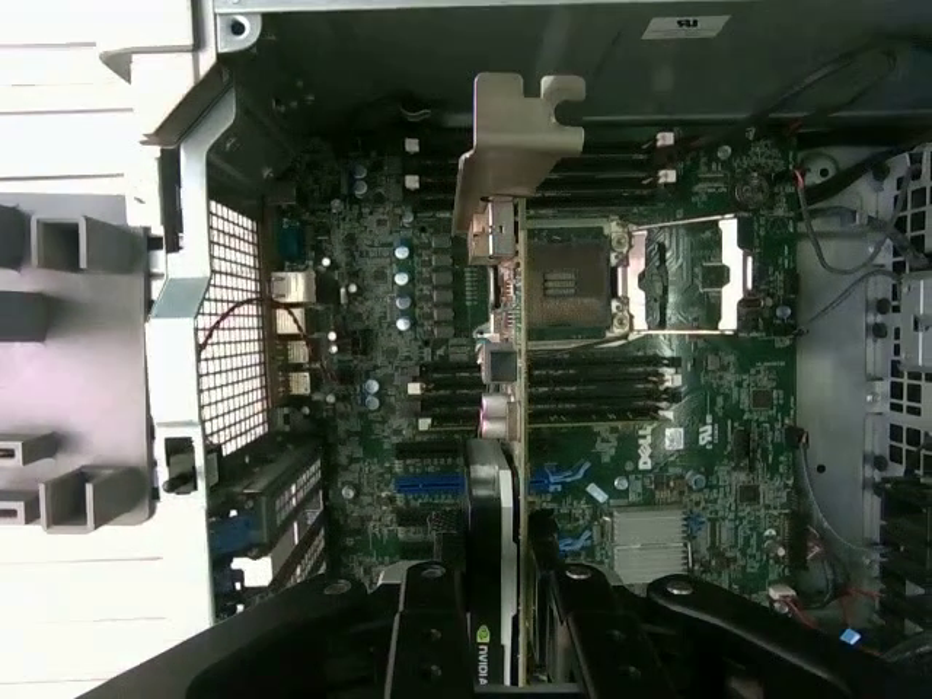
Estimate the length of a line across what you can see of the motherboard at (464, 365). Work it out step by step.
Real span: about 30.5 cm
Edge pixels: (279, 364), (793, 367)
Span in pixels = sqrt((793 - 279)^2 + (367 - 364)^2) = 514 px
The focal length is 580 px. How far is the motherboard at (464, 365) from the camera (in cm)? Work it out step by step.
Distance = focal length * real span / span in pixels = 580 * 30.5 / 514 = 34.4 cm
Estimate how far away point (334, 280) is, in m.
0.339
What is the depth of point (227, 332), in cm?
25.9
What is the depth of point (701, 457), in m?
0.346
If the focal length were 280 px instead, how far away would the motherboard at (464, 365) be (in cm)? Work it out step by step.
Distance = focal length * real span / span in pixels = 280 * 30.5 / 514 = 16.6 cm
